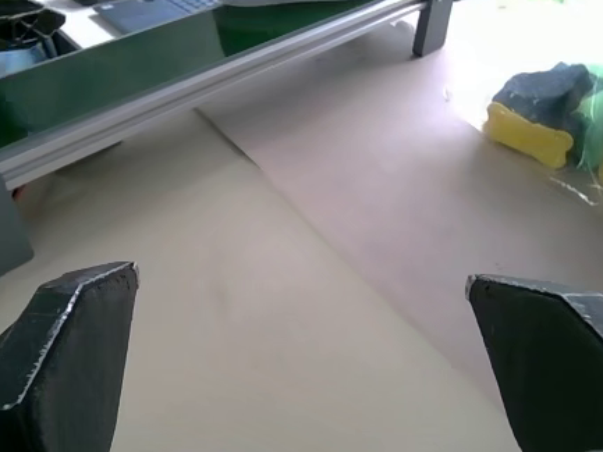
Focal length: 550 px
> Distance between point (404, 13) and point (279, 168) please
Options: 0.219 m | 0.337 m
0.219 m
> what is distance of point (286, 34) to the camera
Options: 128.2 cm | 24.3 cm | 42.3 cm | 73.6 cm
42.3 cm
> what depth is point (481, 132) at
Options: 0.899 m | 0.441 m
0.441 m
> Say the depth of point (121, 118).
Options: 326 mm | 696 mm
326 mm
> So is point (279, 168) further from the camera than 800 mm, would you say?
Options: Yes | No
No
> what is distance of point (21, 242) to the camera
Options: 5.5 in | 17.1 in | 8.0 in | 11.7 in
11.7 in
